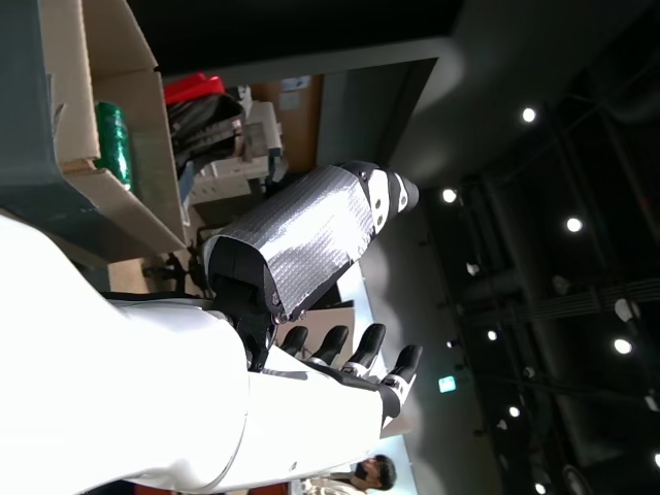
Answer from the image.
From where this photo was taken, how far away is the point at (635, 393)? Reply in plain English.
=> It's 3.24 metres away.
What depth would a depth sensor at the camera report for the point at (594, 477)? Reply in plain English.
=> It's about 3.72 metres away.
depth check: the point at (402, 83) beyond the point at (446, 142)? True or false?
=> false
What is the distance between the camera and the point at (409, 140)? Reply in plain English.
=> That's 3.64 metres.
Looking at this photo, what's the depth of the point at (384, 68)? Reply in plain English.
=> Estimated at 3.10 metres.
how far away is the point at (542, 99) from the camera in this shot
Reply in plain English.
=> It's 3.34 metres away.
